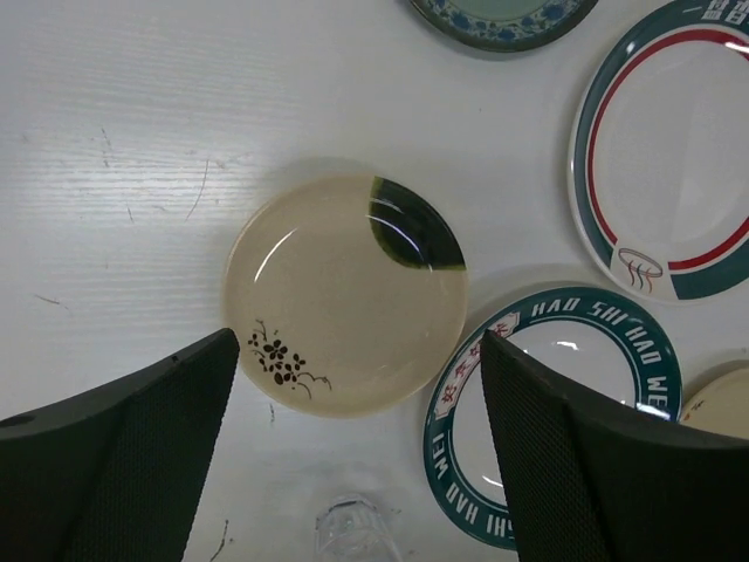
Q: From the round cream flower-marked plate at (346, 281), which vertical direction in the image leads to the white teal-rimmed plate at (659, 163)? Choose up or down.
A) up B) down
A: A
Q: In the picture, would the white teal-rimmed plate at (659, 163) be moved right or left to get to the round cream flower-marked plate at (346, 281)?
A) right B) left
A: B
